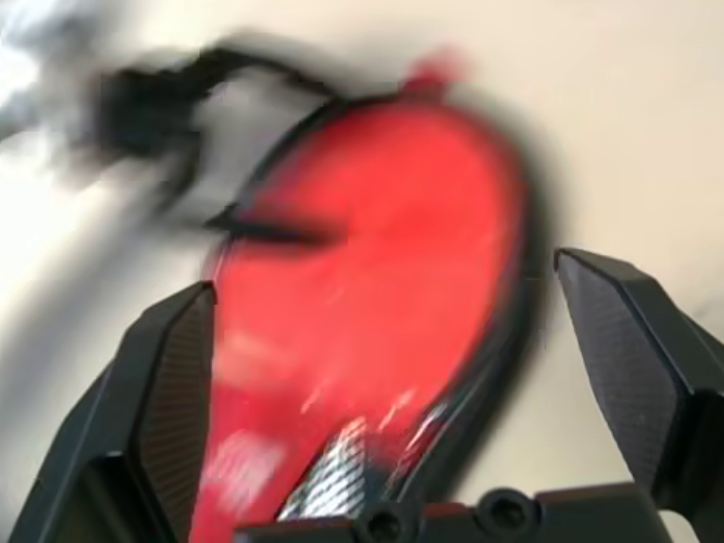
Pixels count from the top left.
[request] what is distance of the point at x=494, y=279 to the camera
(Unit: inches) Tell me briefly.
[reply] The camera is separated from the point at x=494, y=279 by 10.6 inches.
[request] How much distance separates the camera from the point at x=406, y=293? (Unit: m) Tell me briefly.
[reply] The depth of the point at x=406, y=293 is 0.286 meters.
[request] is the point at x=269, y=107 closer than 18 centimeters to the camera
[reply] No.
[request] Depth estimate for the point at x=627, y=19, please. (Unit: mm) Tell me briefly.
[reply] The z-distance from the camera to the point at x=627, y=19 is 281 millimeters.
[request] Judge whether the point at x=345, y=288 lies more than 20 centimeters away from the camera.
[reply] Yes.
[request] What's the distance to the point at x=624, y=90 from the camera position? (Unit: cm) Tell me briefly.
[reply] From the viewpoint of this photo, the point at x=624, y=90 is 27.3 centimeters away.
